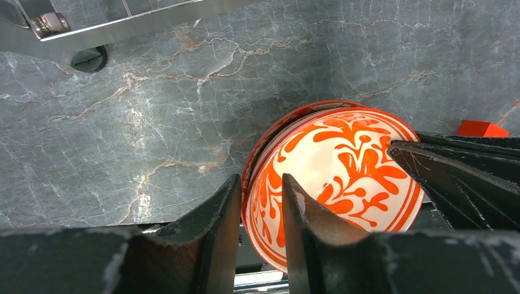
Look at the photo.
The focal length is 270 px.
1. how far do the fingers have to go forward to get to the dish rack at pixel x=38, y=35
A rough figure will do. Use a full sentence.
The remaining forward travel before the fingers are even with the dish rack at pixel x=38, y=35 is 2 centimetres.
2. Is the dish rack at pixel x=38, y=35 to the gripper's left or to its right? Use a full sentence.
To line up with the dish rack at pixel x=38, y=35, the gripper must shift left.
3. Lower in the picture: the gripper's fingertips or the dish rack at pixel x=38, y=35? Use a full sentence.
The gripper's fingertips are lower in the picture.
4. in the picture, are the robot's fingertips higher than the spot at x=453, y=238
Yes.
